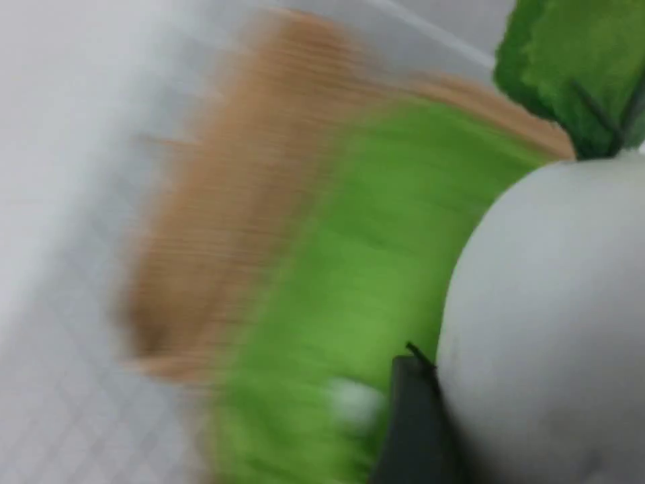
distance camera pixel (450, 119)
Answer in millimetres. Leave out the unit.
320
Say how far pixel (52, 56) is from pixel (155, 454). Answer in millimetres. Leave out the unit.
344
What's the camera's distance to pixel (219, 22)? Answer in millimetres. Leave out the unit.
532
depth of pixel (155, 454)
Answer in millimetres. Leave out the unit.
508
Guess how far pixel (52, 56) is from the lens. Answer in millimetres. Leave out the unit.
513
